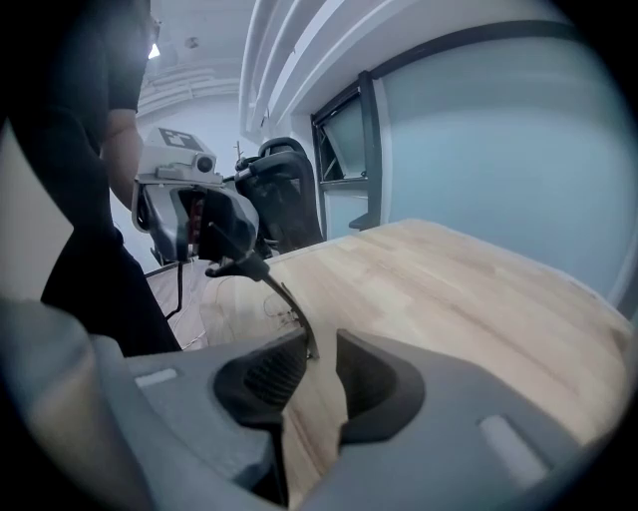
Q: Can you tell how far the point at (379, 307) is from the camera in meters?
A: roughly 0.202 metres
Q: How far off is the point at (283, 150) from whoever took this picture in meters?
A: roughly 0.524 metres
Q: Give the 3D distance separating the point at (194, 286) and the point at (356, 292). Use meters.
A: roughly 2.227 metres
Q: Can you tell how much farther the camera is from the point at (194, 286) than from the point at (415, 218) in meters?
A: roughly 0.658 metres
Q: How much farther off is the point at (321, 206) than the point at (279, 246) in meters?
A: roughly 1.293 metres
